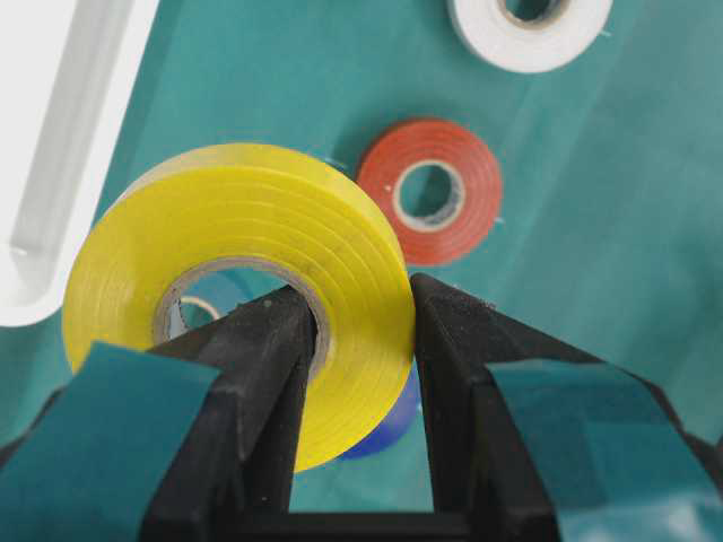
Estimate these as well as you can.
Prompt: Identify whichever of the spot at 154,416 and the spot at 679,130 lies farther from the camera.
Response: The spot at 679,130

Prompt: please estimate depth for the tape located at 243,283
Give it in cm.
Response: About 38.1 cm

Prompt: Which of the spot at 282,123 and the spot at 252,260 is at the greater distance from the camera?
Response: The spot at 282,123

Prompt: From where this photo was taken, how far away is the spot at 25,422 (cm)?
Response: About 40.4 cm

